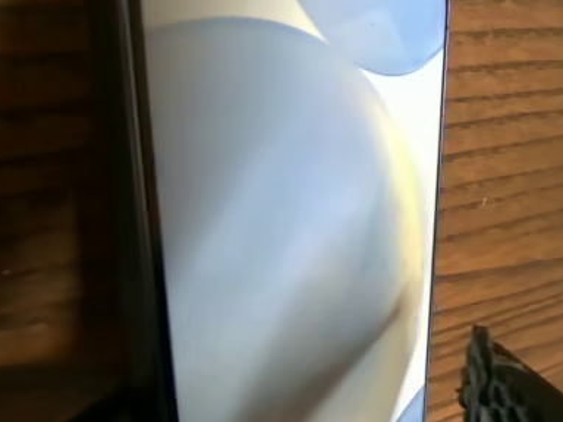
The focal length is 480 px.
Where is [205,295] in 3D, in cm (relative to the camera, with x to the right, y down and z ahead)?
(-1.2, 1.3, 7.9)

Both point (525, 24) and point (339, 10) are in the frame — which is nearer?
point (339, 10)

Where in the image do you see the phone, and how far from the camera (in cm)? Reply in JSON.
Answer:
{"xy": [283, 223], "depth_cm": 8.3}

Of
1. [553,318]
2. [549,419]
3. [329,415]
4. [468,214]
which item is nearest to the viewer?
[549,419]

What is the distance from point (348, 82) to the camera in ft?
0.275

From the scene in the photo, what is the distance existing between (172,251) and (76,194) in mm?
23

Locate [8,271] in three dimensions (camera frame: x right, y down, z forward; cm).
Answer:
(-4.4, 1.0, 8.4)

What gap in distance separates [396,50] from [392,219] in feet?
0.109

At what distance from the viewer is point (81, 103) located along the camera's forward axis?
0.081 metres

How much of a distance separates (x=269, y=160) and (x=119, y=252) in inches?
1.20

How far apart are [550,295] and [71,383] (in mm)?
138

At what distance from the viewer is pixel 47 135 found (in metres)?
0.081

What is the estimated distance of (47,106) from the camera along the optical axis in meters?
0.080

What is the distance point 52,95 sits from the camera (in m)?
0.079

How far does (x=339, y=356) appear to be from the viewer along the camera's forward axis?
0.322ft

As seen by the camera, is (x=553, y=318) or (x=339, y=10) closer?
(x=339, y=10)

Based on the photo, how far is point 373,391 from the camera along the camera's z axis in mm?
106

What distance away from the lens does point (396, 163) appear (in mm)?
93
